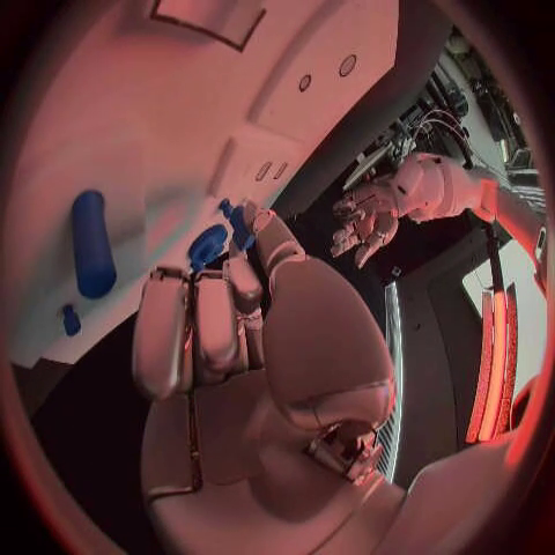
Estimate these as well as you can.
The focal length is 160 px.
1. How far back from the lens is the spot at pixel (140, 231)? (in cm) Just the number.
9.4
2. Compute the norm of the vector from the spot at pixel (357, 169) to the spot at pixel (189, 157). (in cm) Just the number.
161.0
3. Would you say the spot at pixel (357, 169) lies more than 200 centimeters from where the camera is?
no
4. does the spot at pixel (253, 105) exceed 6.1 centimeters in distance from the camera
yes
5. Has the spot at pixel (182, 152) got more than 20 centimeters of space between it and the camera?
no
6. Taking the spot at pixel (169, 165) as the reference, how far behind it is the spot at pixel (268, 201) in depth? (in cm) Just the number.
19.7
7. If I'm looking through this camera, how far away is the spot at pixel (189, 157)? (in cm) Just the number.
8.4
